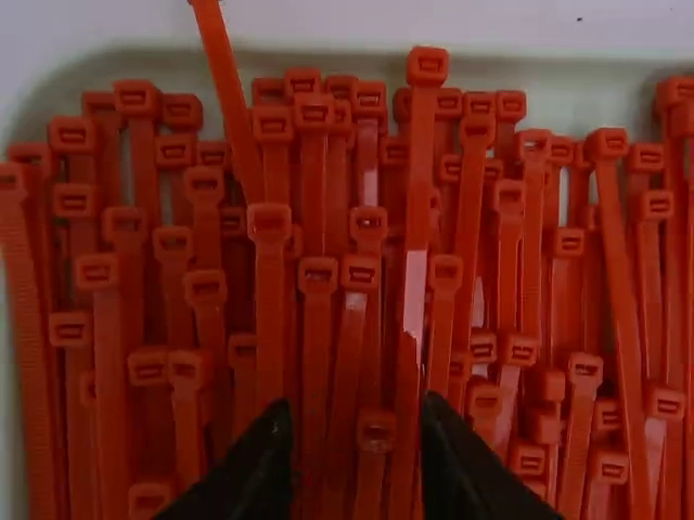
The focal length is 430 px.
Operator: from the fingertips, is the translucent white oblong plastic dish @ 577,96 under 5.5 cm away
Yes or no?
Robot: No.
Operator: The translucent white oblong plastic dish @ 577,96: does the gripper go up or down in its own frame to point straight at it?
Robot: Up.
